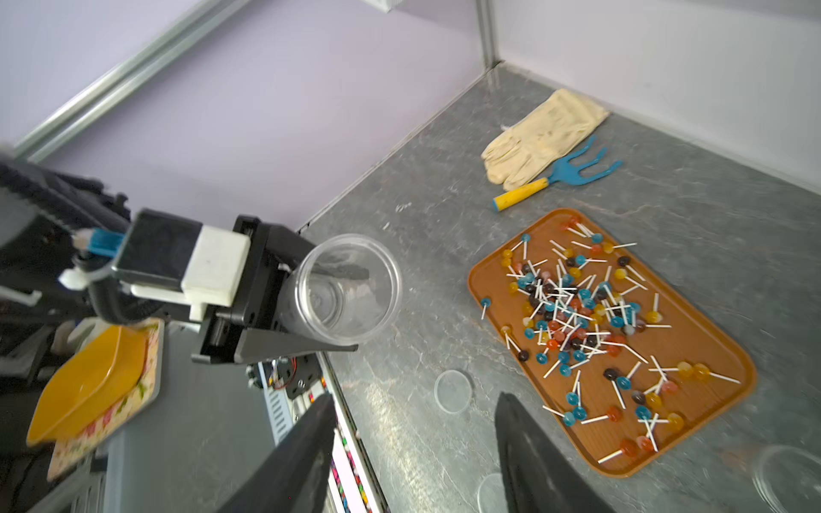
- The gripper tips — how far from the tray at x=711, y=355?
- ~446 millimetres
